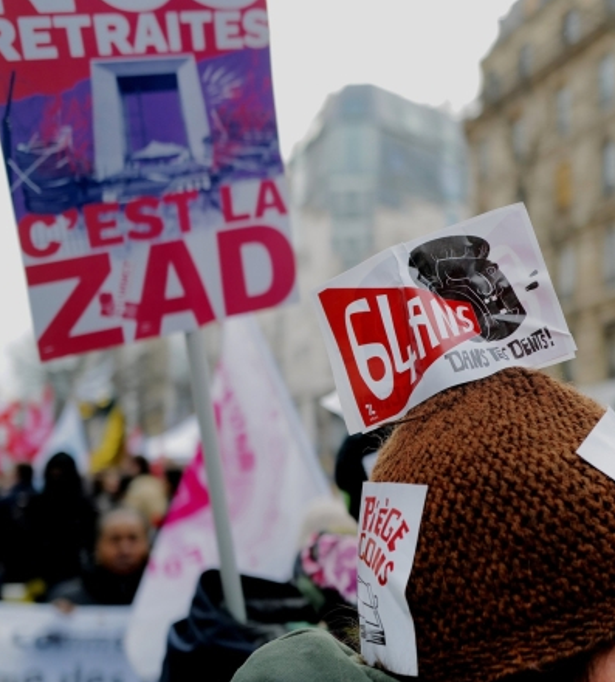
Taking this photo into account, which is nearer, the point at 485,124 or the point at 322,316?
the point at 322,316

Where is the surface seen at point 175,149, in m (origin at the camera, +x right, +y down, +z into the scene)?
(-0.34, -0.50, 2.57)

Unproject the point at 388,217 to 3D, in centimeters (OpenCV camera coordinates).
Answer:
(428, -654, 5164)

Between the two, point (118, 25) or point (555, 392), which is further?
point (118, 25)

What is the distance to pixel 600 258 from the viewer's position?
29137mm

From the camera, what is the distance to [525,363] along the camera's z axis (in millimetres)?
1246

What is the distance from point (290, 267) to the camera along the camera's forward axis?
270 centimetres

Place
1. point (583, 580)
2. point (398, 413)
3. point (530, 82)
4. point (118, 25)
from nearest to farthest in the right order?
point (583, 580), point (398, 413), point (118, 25), point (530, 82)

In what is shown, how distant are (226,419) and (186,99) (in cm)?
168

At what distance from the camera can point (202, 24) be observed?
2570 mm

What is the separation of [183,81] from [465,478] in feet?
5.81

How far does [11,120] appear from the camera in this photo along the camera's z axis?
241 centimetres

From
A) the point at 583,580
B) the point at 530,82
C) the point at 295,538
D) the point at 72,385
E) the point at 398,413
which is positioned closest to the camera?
the point at 583,580

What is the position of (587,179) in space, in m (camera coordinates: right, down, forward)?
(8.60, -4.97, 29.58)

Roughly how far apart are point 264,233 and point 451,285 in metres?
1.41

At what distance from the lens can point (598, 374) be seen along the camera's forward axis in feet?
96.5

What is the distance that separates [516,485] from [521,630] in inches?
6.0

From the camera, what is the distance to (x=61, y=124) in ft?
8.08

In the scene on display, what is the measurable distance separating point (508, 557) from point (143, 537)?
402cm

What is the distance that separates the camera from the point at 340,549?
2.66m

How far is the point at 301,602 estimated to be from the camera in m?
2.60

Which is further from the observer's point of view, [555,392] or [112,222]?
[112,222]

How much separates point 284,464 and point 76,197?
5.32ft
